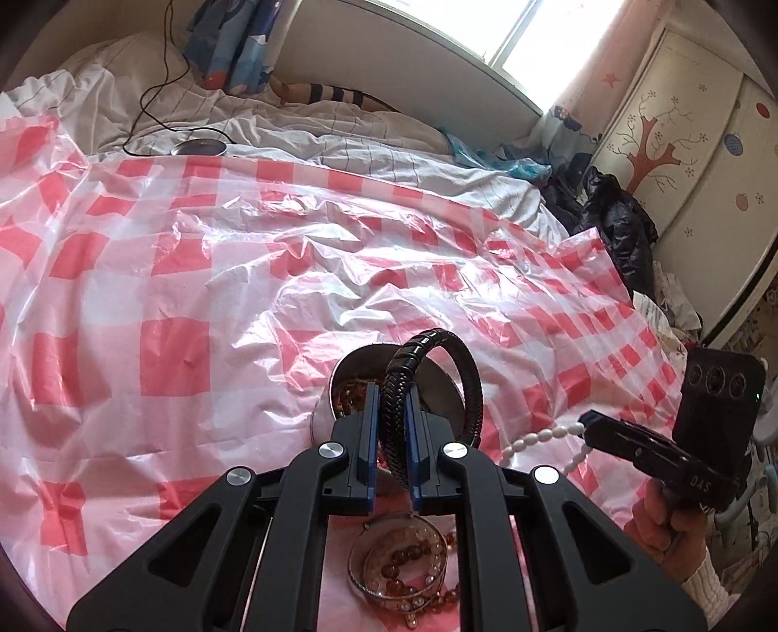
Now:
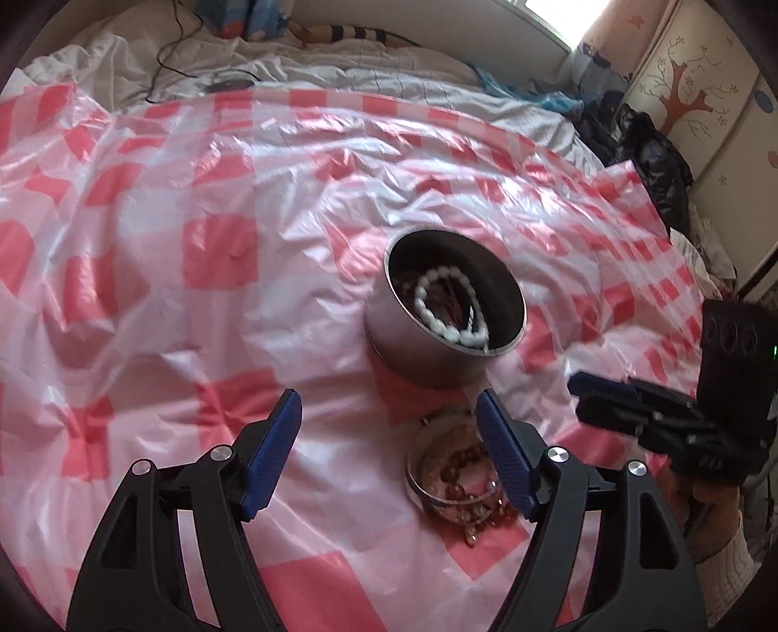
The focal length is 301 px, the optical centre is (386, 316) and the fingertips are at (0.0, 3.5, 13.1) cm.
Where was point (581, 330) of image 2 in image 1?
[531, 424]
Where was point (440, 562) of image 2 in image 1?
out of view
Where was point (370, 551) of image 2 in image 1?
out of view
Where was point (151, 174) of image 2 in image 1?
[114, 251]
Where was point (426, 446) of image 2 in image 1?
[368, 547]
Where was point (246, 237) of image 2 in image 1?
[200, 343]
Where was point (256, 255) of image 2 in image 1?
[209, 363]
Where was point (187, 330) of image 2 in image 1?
[146, 435]
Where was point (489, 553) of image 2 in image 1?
out of view
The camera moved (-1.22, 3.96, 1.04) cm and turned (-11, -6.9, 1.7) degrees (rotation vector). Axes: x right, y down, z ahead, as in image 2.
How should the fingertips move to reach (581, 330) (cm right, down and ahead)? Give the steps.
Same point in image 1: (531, 424)
Lens distortion: too large to triangulate
Depth ≈ 26.1 cm
Right of the camera ≈ 20.0 cm
Down from the camera ≈ 1.4 cm
Offset = (right, down, depth) - fingertips = (20.0, 1.4, 26.1) - (0.0, 3.5, 13.1) = (20.0, -2.1, 13.0) cm
Between the fingers? no
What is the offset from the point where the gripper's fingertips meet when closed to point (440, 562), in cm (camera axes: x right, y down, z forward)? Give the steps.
Same point in image 1: out of view, so can't triangulate
Depth ≈ 11.9 cm
Right of the camera ≈ 2.9 cm
Down from the camera ≈ 13.2 cm
Offset = (right, down, depth) - fingertips = (2.9, 13.2, 11.9) - (0.0, 3.5, 13.1) = (2.9, 9.7, -1.2) cm
Between the fingers? no
